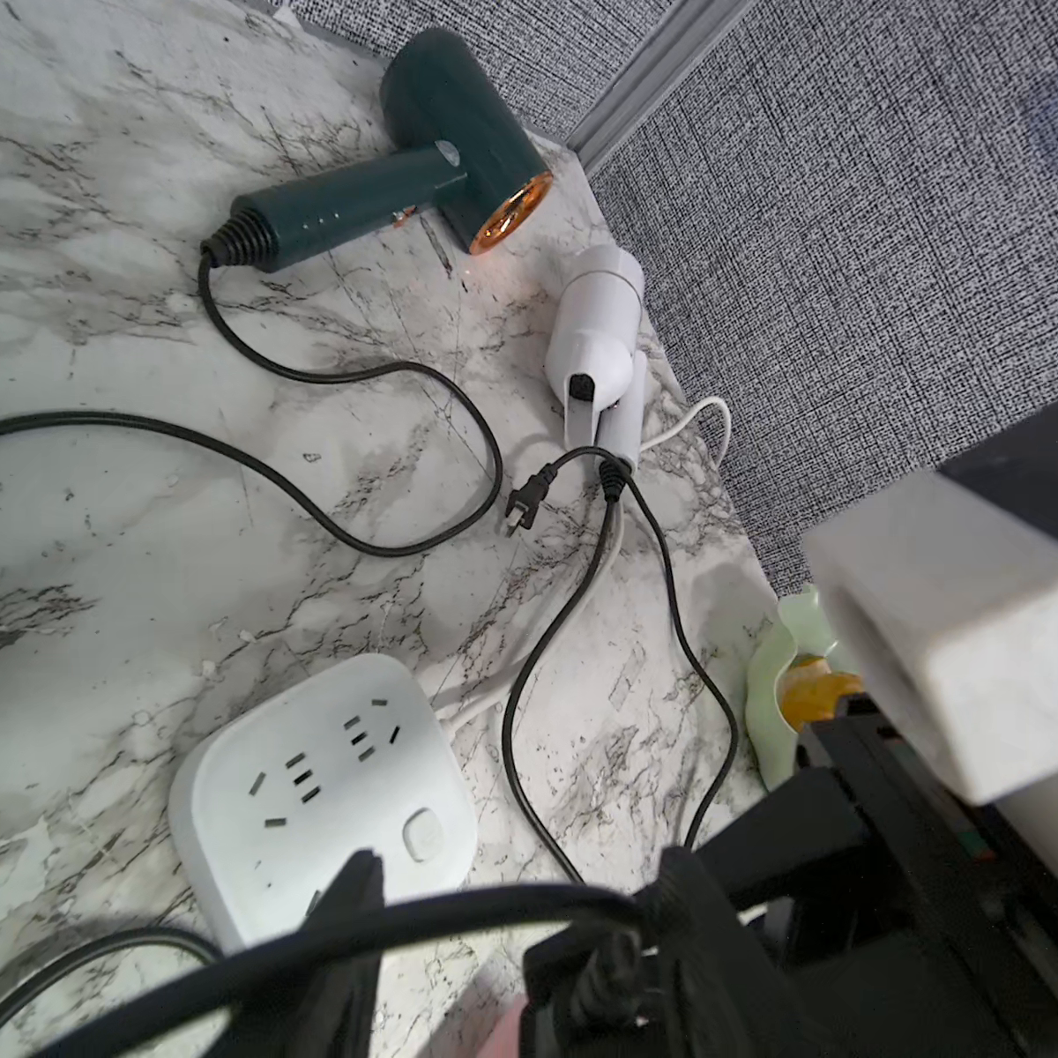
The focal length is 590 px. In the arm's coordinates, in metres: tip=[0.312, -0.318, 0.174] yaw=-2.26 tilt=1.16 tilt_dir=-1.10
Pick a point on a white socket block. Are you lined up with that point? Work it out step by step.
White socket block: pixel (325, 777)
Where the gripper would land, going straight down: (220, 888)
Offset right in the picture ≈ 0.029 m
Offset up in the picture ≈ 0.033 m
Picture right, in the arm's axes = (cos(yaw), sin(yaw)) = (cos(-2.26), sin(-2.26)) = (-0.636, -0.772)
Picture up, in the arm's axes = (-sin(yaw), cos(yaw)) = (0.772, -0.636)
Move = offset right * picture right + offset up * picture up = 0.029 * (-0.636, -0.772) + 0.033 * (0.772, -0.636) = (0.007, -0.043) m
Target = tip + move = (0.312, -0.318) + (0.007, -0.043) = (0.319, -0.361) m
Distance to move = sqrt(0.007^2 + (-0.043)^2) = 0.044 m
Lined up (within 0.02 m)? 0.044 >= 0.02, so no
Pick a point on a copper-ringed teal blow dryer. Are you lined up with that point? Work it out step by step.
Copper-ringed teal blow dryer: pixel (466, 163)
Where the gripper would land, going straight down: (220, 888)
Offset right in the picture ≈ 0.051 m
Offset up in the picture ≈ 0.377 m
Picture right, in the arm's axes = (cos(yaw), sin(yaw)) = (cos(-2.26), sin(-2.26)) = (-0.636, -0.772)
Picture up, in the arm's axes = (-sin(yaw), cos(yaw)) = (0.772, -0.636)
Move = offset right * picture right + offset up * picture up = 0.051 * (-0.636, -0.772) + 0.377 * (0.772, -0.636) = (0.259, -0.279) m
Target = tip + move = (0.312, -0.318) + (0.259, -0.279) = (0.571, -0.597) m
Distance to move = sqrt(0.259^2 + (-0.279)^2) = 0.381 m
Lined up (within 0.02 m)? 0.381 >= 0.02, so no
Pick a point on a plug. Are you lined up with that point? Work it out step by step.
Plug: pixel (525, 501)
Where the gripper would land, going straight down: (220, 888)
Offset right in the picture ≈ 0.134 m
Offset up in the picture ≈ 0.192 m
Picture right, in the arm's axes = (cos(yaw), sin(yaw)) = (cos(-2.26), sin(-2.26)) = (-0.636, -0.772)
Picture up, in the arm's axes = (-sin(yaw), cos(yaw)) = (0.772, -0.636)
Move = offset right * picture right + offset up * picture up = 0.134 * (-0.636, -0.772) + 0.192 * (0.772, -0.636) = (0.063, -0.226) m
Target = tip + move = (0.312, -0.318) + (0.063, -0.226) = (0.375, -0.544) m
Distance to move = sqrt(0.063^2 + (-0.226)^2) = 0.235 m
Lined up (within 0.02 m)? 0.235 >= 0.02, so no
